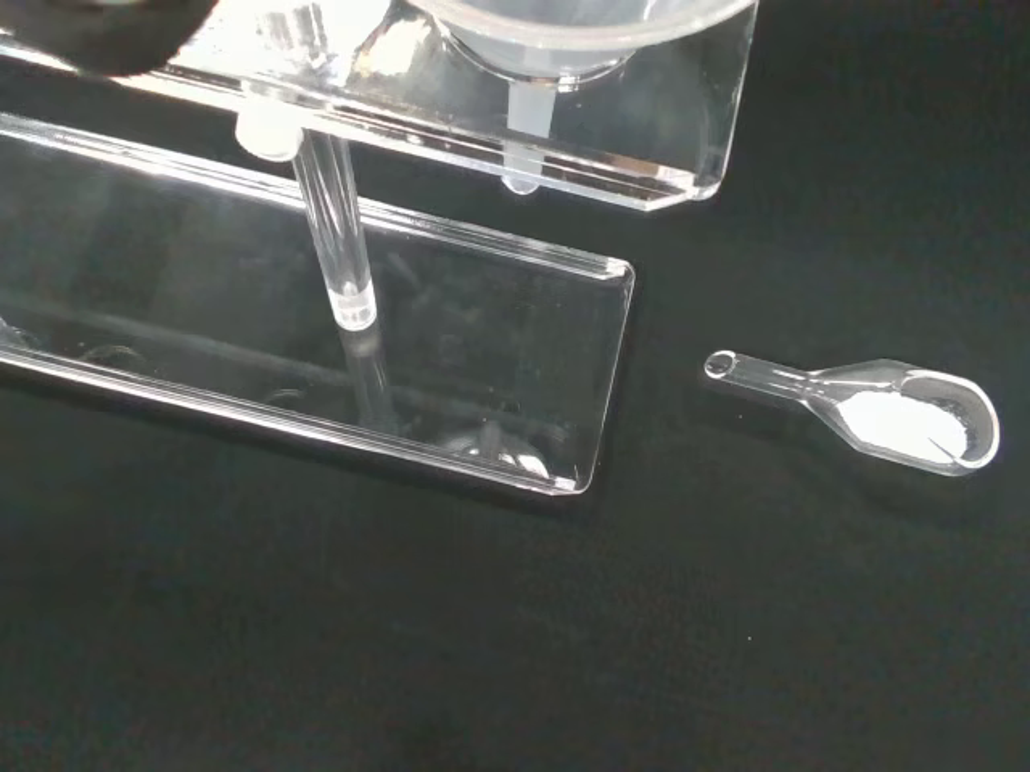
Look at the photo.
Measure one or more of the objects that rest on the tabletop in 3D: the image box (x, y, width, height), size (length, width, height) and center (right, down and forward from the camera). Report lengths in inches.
1. clear glass scoop: [705, 351, 294, 125]; [4.1, 1.3, 0.8]; [4.9, 0.3, 14.2] in

